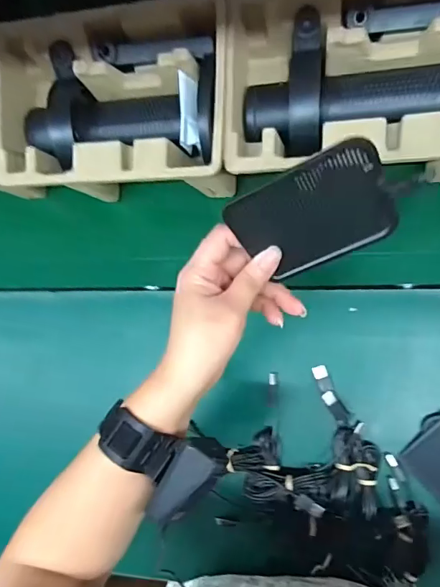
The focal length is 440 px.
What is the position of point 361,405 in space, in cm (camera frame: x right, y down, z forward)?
(15.4, 12.5, 45.2)

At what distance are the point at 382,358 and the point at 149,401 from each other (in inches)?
10.81

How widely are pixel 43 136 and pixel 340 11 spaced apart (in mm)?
284

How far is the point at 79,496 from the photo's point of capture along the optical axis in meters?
0.291

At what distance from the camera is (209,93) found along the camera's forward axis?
1.333 ft

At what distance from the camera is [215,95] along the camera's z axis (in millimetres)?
403

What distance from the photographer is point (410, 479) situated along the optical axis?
419 mm

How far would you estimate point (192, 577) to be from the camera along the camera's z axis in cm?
46.6

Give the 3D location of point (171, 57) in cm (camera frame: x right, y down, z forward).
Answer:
(-4.0, -19.2, 41.6)

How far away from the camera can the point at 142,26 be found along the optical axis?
42.9cm

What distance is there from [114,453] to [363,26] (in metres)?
0.389

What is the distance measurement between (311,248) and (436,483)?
0.286 metres

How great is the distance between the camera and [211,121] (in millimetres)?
404

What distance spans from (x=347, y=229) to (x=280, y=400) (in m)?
0.216

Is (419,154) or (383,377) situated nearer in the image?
(419,154)

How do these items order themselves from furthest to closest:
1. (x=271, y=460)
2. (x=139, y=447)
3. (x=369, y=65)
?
(x=271, y=460)
(x=369, y=65)
(x=139, y=447)

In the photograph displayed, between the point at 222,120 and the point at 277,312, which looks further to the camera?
the point at 222,120

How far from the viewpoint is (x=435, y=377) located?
440 mm

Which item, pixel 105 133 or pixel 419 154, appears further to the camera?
pixel 105 133

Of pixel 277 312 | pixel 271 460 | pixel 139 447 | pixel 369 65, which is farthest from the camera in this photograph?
pixel 271 460

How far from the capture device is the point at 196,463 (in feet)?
0.916

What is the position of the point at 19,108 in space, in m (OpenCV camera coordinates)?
(-0.198, -0.174, 0.481)

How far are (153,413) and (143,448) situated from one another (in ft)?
0.088
